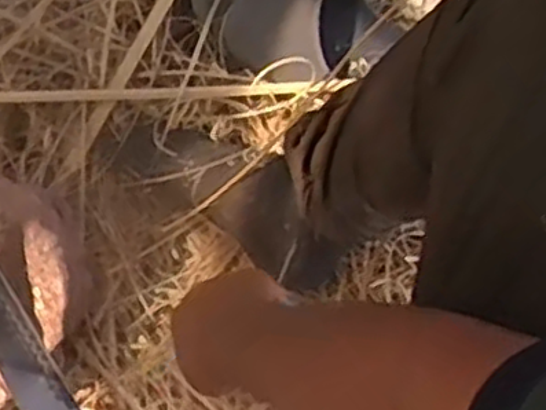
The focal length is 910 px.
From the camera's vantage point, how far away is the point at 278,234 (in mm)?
804

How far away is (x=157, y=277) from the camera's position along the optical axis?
0.831 m

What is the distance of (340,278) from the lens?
85.8 centimetres

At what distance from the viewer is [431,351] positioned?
38.3 centimetres

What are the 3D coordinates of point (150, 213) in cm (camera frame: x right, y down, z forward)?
(-11.8, 0.8, 86.6)

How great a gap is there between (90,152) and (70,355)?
0.189m

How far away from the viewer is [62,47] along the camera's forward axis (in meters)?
0.865

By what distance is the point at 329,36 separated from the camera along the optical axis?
0.877 m

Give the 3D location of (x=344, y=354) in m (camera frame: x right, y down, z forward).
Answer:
(0.032, 0.067, 0.414)

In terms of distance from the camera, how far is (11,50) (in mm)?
854

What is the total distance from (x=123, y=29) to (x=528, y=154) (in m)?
0.535

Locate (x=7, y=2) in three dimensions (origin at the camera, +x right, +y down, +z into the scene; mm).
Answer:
(-253, -193, 845)

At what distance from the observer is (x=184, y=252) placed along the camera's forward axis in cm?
86.1

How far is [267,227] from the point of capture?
2.636ft
